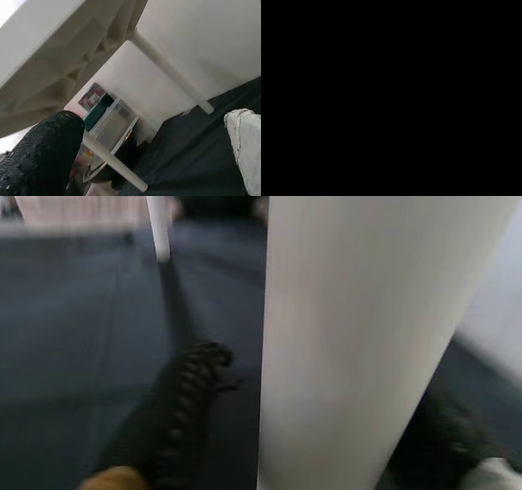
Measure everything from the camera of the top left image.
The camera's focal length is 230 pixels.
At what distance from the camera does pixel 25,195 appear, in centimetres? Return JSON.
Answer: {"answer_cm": 6.2}
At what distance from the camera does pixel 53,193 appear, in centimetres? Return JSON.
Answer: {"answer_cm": 7.2}
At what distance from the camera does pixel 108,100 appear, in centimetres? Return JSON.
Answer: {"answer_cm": 113.0}
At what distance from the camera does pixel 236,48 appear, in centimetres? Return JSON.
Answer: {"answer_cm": 65.2}
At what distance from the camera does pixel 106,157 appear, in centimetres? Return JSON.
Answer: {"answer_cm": 59.3}
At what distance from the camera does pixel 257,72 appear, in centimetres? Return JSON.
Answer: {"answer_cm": 66.3}
